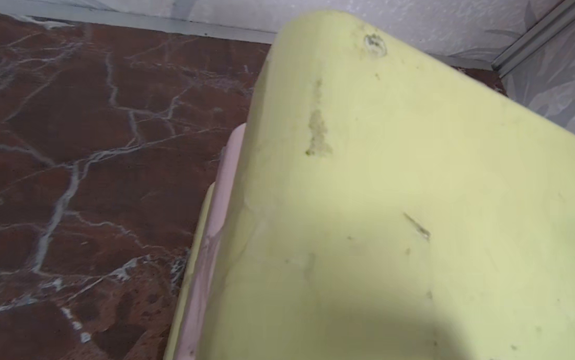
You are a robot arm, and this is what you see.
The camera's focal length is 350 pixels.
<question>From where this photo was taken, how far away is the point at (86, 336)?
(A) 26.1 cm (B) 48.2 cm</question>
<answer>A</answer>
<question>Tell me how far into the scene the point at (88, 337) sits, measured from the camera.
(A) 18.6 cm (B) 36.7 cm (C) 26.1 cm (D) 13.2 cm</question>
<answer>C</answer>
<question>i need the depth for the point at (64, 120)
(A) 53.6 cm (B) 31.3 cm</question>
<answer>B</answer>
<question>Is the point at (344, 305) nearer the camera than the point at (377, 46), or is it the reverse?
(A) the point at (344, 305) (B) the point at (377, 46)</question>
<answer>A</answer>
<question>From the camera's point of view, is the point at (195, 96) or the point at (177, 273) farther away?
(A) the point at (177, 273) (B) the point at (195, 96)</question>
<answer>B</answer>
